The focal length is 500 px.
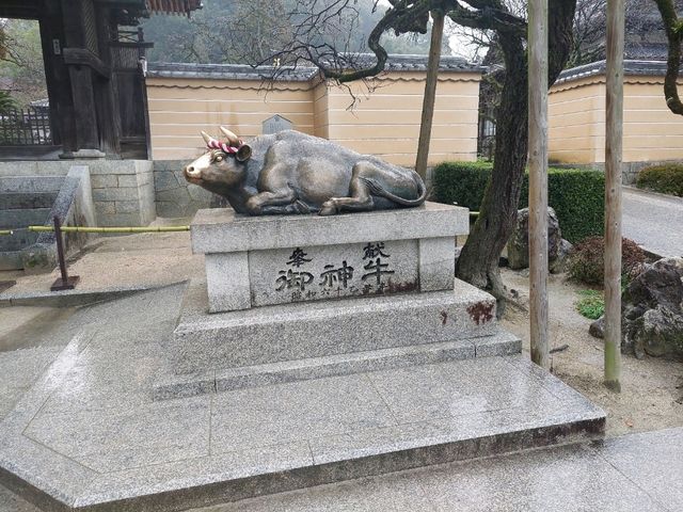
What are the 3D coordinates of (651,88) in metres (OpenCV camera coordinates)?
(8.62, -4.68, 13.83)

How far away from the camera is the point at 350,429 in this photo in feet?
10.2

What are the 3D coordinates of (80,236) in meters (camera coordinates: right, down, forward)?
(-5.02, -0.38, 9.56)

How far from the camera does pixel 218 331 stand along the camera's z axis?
368 centimetres

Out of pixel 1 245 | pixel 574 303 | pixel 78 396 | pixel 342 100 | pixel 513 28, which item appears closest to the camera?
pixel 78 396

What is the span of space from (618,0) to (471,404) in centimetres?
301

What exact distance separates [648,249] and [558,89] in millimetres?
8893

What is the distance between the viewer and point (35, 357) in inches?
185

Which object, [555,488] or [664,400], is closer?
[555,488]

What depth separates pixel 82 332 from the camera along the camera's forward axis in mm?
5160

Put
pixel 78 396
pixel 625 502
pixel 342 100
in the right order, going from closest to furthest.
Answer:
pixel 625 502, pixel 78 396, pixel 342 100

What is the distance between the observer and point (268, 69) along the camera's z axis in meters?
13.6

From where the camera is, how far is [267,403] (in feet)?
11.2

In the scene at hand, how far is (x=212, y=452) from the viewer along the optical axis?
2.88m

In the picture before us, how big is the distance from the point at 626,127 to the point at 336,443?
14405mm

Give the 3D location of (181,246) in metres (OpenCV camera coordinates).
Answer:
(-3.10, -0.18, 9.67)

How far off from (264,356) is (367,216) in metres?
1.37

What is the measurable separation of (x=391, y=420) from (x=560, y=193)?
24.1ft

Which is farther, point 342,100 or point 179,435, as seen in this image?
point 342,100

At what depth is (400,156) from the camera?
1387 centimetres

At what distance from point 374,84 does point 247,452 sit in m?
12.1

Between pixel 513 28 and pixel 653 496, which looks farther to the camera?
pixel 513 28

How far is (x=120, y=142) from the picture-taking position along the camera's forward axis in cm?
1344
